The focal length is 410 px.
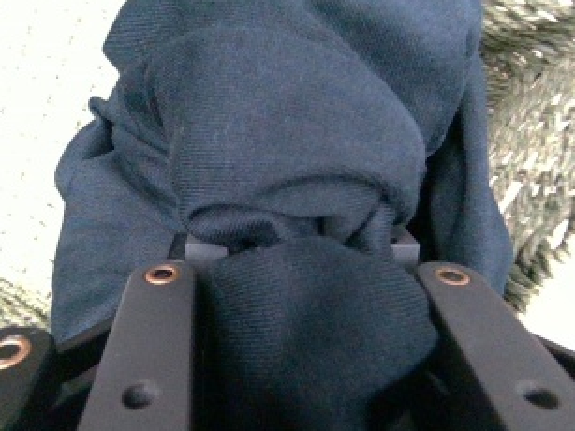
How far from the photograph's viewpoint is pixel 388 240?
8.9 centimetres

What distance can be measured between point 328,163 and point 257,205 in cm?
1.6

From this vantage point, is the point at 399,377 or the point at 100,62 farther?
the point at 100,62

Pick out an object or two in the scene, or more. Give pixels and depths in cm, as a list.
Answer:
- dark navy garment (283, 130): 7.9 cm

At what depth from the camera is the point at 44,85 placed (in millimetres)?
230

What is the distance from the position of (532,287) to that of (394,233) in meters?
0.051

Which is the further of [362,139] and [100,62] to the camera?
[100,62]

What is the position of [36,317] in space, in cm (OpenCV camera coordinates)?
(-15.5, 6.3, 24.0)

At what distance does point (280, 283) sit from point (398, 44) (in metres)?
0.057

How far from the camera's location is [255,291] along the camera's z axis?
70 millimetres

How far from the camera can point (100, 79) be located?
22.7 centimetres

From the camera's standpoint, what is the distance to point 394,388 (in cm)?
6.3

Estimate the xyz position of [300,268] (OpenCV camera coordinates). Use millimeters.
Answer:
(2, 9, 72)

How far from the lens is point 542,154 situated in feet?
0.513

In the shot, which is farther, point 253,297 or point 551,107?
point 551,107

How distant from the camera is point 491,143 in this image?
19.1 centimetres

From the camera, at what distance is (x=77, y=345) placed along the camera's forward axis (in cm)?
6.9
